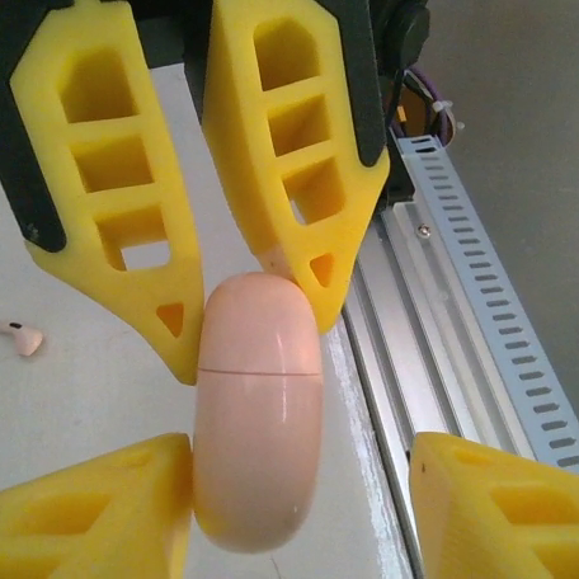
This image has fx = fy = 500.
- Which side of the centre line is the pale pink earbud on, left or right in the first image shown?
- left
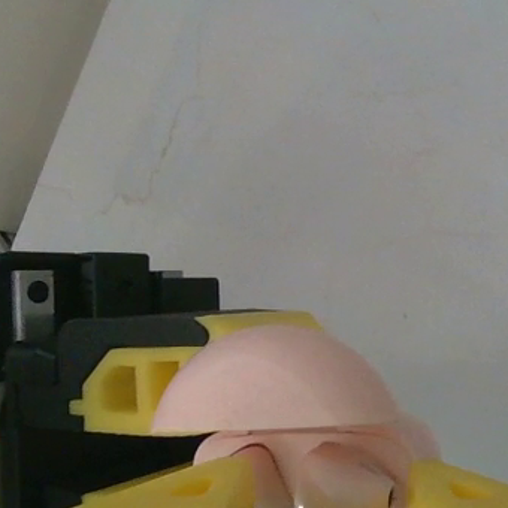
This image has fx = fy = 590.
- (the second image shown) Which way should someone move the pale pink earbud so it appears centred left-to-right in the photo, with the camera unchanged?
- left
